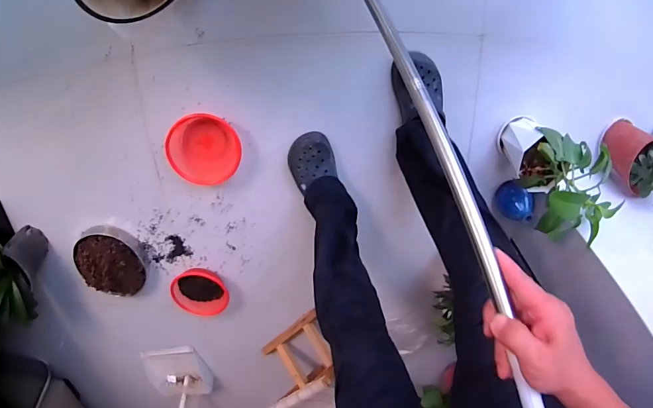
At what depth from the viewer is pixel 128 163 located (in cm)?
93.6

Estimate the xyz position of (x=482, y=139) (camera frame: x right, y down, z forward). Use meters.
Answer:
(0.380, -0.157, 0.932)

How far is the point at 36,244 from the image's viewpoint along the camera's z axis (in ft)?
3.15

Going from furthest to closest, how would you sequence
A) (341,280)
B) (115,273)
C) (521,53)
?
1. (115,273)
2. (521,53)
3. (341,280)

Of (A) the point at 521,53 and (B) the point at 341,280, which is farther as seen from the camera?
(A) the point at 521,53

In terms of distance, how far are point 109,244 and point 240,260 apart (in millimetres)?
374

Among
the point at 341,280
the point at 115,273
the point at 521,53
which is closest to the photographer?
the point at 341,280

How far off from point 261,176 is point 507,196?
0.62 metres

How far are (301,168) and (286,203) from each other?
12.2 cm

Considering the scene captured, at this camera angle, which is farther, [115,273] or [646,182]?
[115,273]

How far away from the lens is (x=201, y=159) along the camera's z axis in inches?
35.55

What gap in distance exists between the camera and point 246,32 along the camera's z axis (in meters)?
0.80

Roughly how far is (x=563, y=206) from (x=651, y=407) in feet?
1.53

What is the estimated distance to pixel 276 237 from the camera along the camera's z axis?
107.3 cm

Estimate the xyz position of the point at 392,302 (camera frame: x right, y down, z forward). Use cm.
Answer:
(19.7, 29.6, 118.6)

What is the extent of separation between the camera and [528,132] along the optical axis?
2.680ft

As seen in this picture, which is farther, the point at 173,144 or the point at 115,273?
the point at 115,273

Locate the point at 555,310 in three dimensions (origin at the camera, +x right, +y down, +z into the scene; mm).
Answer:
(205, 95, 314)

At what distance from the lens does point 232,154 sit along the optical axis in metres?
0.89

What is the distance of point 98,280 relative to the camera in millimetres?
985

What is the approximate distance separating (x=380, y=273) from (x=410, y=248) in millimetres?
116

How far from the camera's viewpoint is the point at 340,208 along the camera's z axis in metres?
0.88

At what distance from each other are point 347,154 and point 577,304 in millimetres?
652
